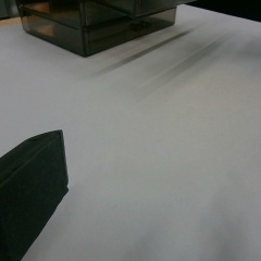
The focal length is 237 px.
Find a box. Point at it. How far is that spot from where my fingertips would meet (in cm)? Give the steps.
Where the fingertips would meet: at (180, 146), depth ≈ 11.4 cm
Box: at (93, 25), depth ≈ 29.7 cm
Forward = object depth − fingertip depth = 29.7 − 11.4 = 18.3 cm
Right of the fingertips ≈ -9.4 cm
Down from the fingertips ≈ -14.0 cm
Distance = √(forward² + right² + down²) = √(18.3² + (-9.4)² + (-14.0)²) = 24.9 cm
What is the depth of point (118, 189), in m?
0.160
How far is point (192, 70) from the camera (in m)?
0.314
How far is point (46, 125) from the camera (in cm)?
20.3
